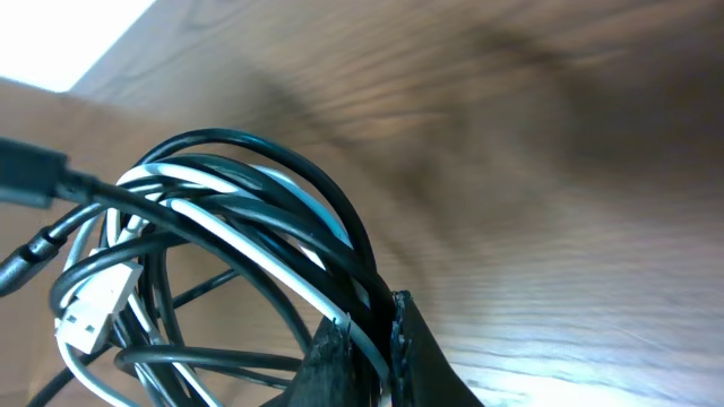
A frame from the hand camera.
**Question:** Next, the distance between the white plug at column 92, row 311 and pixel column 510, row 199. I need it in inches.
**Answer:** Approximately 8.2 inches.

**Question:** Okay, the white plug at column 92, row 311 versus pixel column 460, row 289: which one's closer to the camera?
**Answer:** The white plug at column 92, row 311 is in front.

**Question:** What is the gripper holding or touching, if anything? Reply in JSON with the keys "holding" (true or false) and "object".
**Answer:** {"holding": true, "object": "bundle of cables"}

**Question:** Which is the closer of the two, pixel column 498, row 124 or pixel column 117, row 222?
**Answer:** Pixel column 117, row 222 is closer to the camera.

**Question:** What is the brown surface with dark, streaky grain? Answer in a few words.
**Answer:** A wood-grain surface.

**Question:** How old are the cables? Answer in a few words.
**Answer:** Can't tell from the photo.

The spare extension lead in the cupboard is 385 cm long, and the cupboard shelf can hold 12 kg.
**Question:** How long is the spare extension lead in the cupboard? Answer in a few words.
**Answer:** 385 cm

